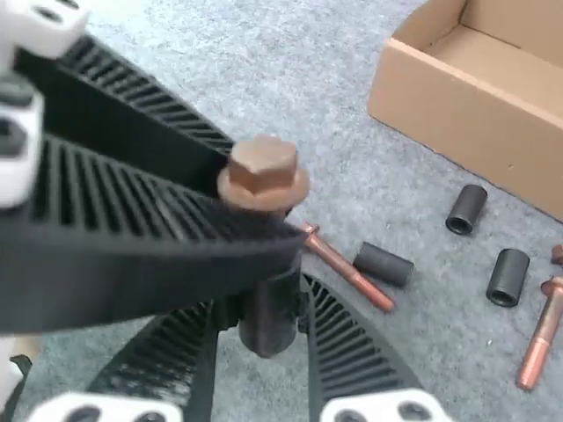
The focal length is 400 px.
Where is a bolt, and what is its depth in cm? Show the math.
Position in the image: (262, 172)
Edges: (226, 165), (308, 183)
Size in the image = sqrt((308 - 226)^2 + (183 - 165)^2) = 84 px
Physical size: about 1.7 cm
Distance from the camera = focal length * physical size / size in the image = 400 * 1.7 / 84 = 8.1 cm
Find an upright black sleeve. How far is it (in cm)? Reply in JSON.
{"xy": [268, 308], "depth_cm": 11.5}
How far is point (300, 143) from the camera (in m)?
0.312
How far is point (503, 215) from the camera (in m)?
0.286
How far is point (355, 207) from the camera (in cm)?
28.2
